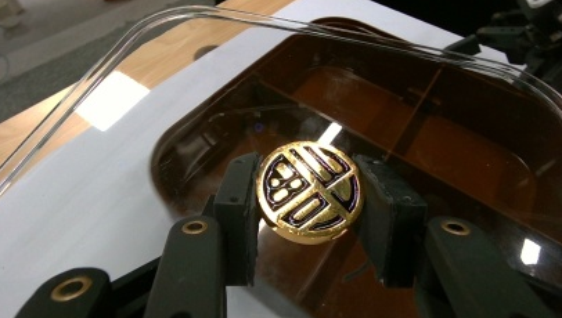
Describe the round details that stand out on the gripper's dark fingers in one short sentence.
The dark fingers have round, brass-coloured rings set into them.

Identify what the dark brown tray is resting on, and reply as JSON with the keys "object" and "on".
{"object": "dark brown tray", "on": "white sheet"}

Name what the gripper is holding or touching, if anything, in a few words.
a round gold knob with black markings

How far back from the lens is the tray located at (464, 144)? Round it.
Roughly 29 cm.

Tell me if the point at (429, 137) is farther away than the point at (259, 46).
No.

Is the point at (395, 86) nearer to the camera than the point at (0, 46), or the other way round?
Looks like the point at (395, 86).

